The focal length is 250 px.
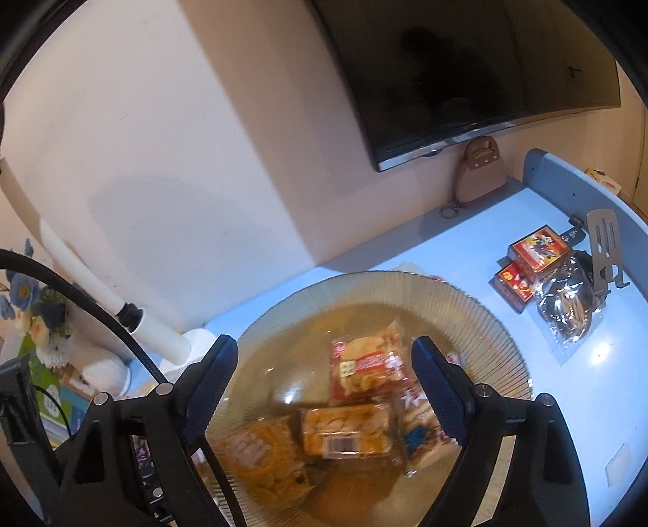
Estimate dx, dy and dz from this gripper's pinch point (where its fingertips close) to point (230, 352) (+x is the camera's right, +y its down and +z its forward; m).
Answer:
(-0.041, -0.002, -0.030)

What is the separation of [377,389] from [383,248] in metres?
0.207

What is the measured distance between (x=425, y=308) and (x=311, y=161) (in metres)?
0.206

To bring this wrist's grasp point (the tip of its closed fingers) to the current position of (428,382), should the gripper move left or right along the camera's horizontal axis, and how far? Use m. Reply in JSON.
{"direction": "right", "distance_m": 0.043}

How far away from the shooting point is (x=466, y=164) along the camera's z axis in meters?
0.292

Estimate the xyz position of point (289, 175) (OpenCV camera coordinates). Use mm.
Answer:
(-38, -115, 281)

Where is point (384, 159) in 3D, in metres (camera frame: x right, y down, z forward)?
(0.052, -0.093, 0.187)

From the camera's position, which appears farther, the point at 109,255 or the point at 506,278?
the point at 109,255

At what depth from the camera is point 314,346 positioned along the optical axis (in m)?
0.240

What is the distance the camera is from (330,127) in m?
0.253

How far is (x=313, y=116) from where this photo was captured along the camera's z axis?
0.239 metres

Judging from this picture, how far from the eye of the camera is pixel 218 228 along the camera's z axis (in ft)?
0.982

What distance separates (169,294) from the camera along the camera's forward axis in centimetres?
34.0

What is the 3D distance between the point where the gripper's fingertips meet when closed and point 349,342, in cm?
10.0

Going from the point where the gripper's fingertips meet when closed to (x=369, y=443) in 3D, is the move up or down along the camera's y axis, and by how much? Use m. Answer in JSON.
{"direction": "down", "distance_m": 0.093}

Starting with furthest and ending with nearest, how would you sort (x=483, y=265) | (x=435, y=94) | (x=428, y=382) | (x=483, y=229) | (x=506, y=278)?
(x=483, y=229) → (x=483, y=265) → (x=506, y=278) → (x=435, y=94) → (x=428, y=382)

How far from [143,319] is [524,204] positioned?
58.4cm

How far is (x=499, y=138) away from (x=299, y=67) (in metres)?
0.343

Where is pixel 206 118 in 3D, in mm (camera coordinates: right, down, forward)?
(-122, -163, 207)

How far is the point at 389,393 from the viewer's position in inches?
6.88

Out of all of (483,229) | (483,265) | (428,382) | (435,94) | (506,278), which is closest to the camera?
(428,382)

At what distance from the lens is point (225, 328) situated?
34.9cm

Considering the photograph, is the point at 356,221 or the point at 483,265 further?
the point at 356,221

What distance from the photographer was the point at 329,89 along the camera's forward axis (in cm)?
22.0

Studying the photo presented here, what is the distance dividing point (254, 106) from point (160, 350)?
1.152ft

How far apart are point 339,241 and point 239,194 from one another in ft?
0.531

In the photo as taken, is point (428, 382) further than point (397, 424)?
No
